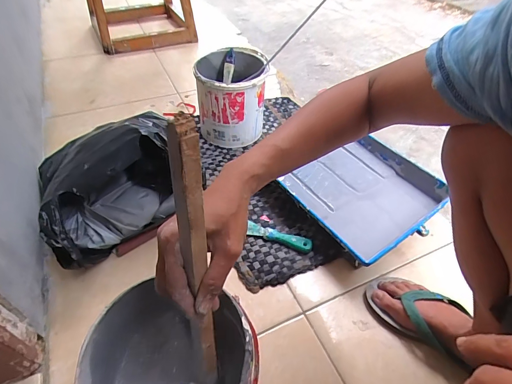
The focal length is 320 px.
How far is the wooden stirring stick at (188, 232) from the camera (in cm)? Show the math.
Opposite edges: (180, 112), (203, 383)
Actual span ≈ 23.4 cm
Span in the image = √((203 − 180)² + (383 − 112)²) = 272 px
Depth = focal length × actual span / span in the image = 320 × 23.4 / 272 = 27.5 cm
